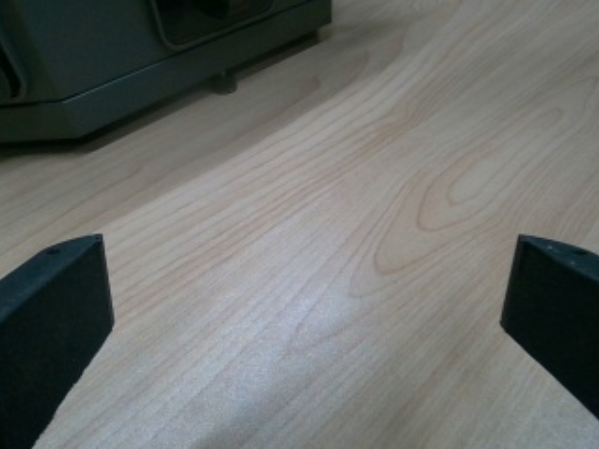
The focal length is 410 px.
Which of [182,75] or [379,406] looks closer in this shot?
[379,406]

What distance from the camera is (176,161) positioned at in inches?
5.98

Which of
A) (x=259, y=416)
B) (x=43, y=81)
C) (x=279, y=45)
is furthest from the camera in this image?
(x=279, y=45)

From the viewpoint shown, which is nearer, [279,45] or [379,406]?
[379,406]

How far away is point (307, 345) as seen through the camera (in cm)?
9.8

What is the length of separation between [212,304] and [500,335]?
0.233 ft

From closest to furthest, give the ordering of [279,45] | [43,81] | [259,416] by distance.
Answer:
[259,416] → [43,81] → [279,45]

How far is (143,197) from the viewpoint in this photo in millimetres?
138

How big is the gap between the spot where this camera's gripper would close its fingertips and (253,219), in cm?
2.3

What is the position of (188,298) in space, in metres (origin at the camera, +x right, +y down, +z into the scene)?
(-0.030, 0.020, 0.108)

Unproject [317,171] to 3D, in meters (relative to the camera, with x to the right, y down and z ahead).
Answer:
(0.006, -0.019, 0.145)

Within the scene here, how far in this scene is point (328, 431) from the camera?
84mm

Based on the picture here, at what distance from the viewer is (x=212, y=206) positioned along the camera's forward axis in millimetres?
134

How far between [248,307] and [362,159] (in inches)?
2.84

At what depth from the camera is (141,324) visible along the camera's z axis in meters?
0.10

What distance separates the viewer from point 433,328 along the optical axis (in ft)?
0.33

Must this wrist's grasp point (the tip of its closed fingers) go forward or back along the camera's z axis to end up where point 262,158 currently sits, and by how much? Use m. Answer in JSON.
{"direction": "forward", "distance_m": 0.038}

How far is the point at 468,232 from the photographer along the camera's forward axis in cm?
12.3

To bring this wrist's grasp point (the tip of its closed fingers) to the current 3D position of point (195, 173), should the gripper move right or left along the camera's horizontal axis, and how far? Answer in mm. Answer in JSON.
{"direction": "left", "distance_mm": 38}

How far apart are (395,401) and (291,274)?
0.04m

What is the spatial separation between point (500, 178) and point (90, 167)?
0.15 m

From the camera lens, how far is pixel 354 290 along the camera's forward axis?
0.359ft

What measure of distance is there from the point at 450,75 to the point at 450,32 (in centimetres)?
5.3

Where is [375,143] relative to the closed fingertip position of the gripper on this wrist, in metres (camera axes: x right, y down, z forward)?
(0.029, -0.038, 0.043)

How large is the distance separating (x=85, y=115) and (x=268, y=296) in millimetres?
101

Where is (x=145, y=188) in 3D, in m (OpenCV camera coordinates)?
(-0.056, -0.013, 0.142)

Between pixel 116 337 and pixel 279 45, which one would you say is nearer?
pixel 116 337
